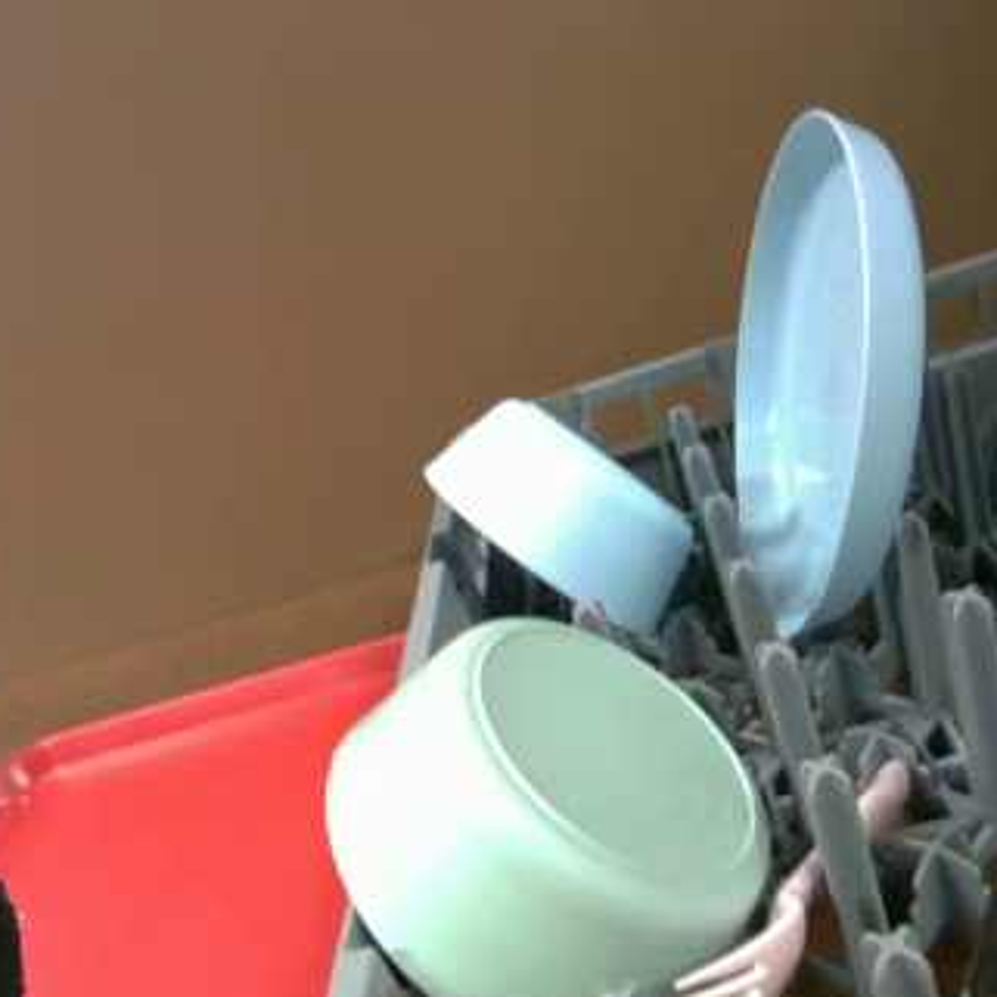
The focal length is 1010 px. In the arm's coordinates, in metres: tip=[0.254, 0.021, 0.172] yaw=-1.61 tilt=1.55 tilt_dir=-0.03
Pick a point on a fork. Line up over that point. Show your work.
Fork: pixel (737, 979)
Going straight down, the gripper lands: below the image
Error right in the image ≈ 0.015 m
Error up in the image ≈ 0.086 m
Image right, in the arm's axes = (cos(yaw), sin(yaw)) = (cos(-1.61), sin(-1.61)) = (-0.039, -0.999)
Image up, in the arm's axes = (-sin(yaw), cos(yaw)) = (0.999, -0.039)
Move = error right * image right + error up * image up = 0.015 * (-0.039, -0.999) + 0.086 * (0.999, -0.039) = (0.085, -0.018) m
Target = tip + move = (0.254, 0.021) + (0.085, -0.018) = (0.339, 0.003) m
Length of the move = sqrt(0.085^2 + (-0.018)^2) = 0.087 m
Lined up already (within 0.02 m)? 0.087 >= 0.02, so no
